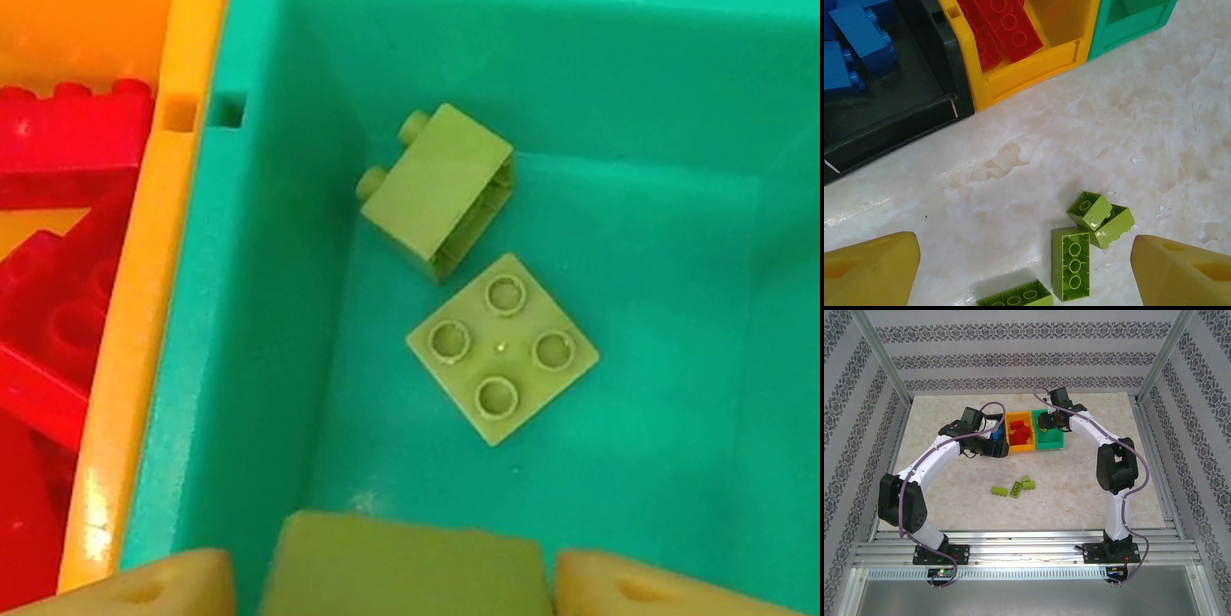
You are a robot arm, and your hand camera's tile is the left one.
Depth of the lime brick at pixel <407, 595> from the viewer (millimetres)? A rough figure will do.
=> 83 mm
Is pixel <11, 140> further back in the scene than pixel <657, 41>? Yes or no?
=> yes
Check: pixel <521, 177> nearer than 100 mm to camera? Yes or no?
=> no
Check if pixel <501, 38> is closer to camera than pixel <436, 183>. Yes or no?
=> yes
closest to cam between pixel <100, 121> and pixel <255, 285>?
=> pixel <255, 285>
